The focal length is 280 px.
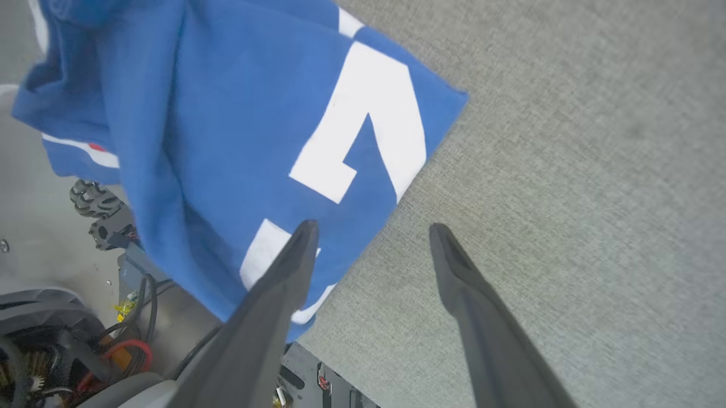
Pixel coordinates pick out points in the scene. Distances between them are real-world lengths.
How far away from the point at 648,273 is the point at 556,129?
0.07 meters

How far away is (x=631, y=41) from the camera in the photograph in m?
0.10

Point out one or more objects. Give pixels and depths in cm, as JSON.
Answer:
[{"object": "blue garment", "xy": [226, 130], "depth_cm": 12.6}]

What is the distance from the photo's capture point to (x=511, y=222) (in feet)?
0.40

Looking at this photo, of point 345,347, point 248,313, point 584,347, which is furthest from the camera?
point 345,347

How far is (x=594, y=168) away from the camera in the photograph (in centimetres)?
10.9

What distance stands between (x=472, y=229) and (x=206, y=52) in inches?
5.53

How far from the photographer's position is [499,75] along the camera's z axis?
4.36 inches

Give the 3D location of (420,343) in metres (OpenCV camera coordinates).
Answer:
(0.031, 0.075, 0.151)

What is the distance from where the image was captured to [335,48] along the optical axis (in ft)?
0.35

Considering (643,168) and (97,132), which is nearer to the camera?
(643,168)

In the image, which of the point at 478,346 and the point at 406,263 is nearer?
the point at 478,346

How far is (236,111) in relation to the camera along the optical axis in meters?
0.12

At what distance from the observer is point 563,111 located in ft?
0.35

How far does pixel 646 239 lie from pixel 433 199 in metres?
0.09

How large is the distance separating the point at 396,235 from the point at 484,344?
0.246 feet

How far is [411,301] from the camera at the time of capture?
14.6 cm

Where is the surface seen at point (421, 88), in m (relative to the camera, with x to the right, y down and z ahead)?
(0.022, -0.044, 0.107)
